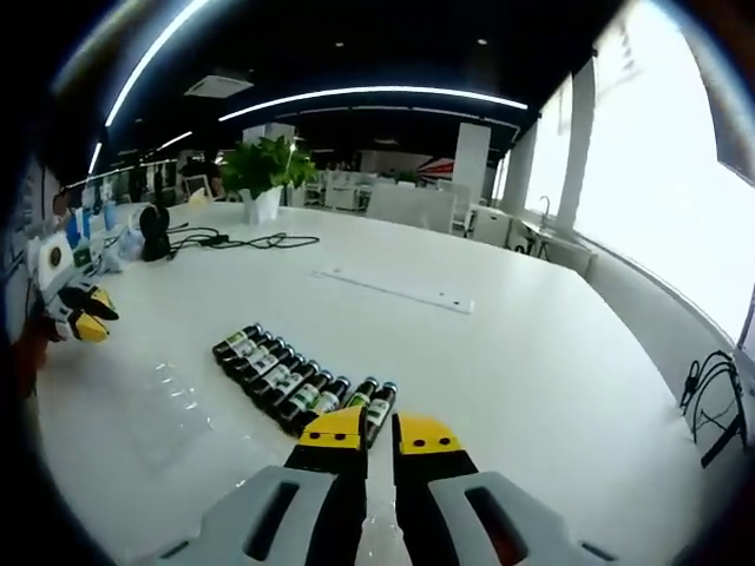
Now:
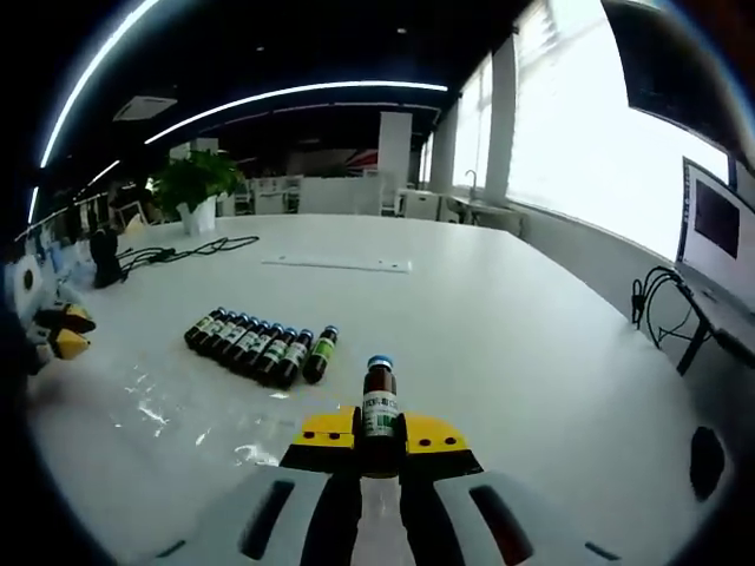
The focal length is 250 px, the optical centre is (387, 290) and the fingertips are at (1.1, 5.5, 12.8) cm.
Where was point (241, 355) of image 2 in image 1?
[266, 391]
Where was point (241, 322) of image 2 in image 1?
[275, 348]
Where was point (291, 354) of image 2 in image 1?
[321, 406]
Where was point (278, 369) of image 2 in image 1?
[302, 421]
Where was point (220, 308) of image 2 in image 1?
[256, 324]
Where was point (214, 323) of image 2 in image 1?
[246, 342]
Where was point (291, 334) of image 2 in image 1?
[327, 377]
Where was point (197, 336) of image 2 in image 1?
[226, 352]
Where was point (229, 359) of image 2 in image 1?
[253, 390]
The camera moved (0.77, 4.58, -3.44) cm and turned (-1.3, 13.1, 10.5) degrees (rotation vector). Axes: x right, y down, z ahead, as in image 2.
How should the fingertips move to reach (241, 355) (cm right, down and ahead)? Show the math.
In image 1: (266, 391)
Lens distortion: too large to triangulate
Depth by eye ≈ 19.9 cm
Right of the camera ≈ -13.6 cm
Down from the camera ≈ 6.0 cm
Offset = (right, down, depth) - fingertips = (-13.6, 6.0, 19.9) - (1.1, 5.5, 12.8) = (-14.7, 0.5, 7.1) cm
Is that point where the fingertips would close? no
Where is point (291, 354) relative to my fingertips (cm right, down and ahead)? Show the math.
In image 1: (321, 406)
Lens distortion: too large to triangulate
Depth by eye ≈ 20.6 cm
Right of the camera ≈ -8.5 cm
Down from the camera ≈ 5.7 cm
Offset = (right, down, depth) - fingertips = (-8.5, 5.7, 20.6) - (1.1, 5.5, 12.8) = (-9.6, 0.2, 7.8) cm
Is that point where the fingertips would close? no
